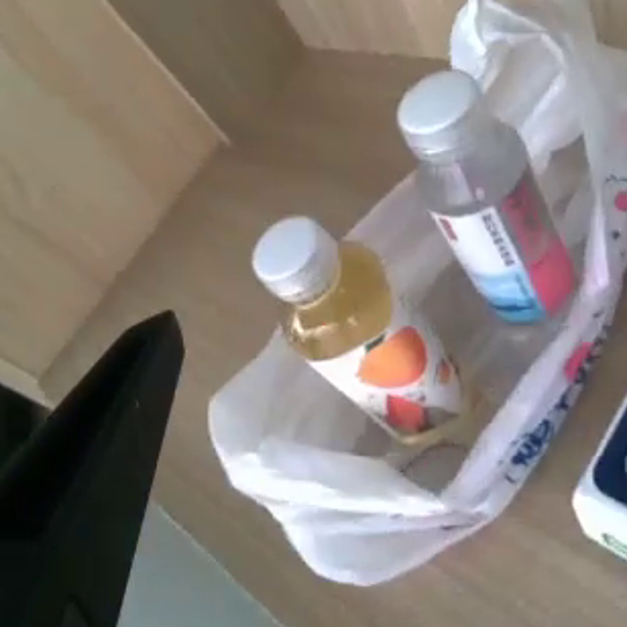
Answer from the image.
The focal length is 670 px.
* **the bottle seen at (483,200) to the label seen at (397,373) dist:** 10.8 centimeters
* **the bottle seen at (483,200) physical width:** 5.3 centimeters
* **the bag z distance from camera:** 36.0 centimeters
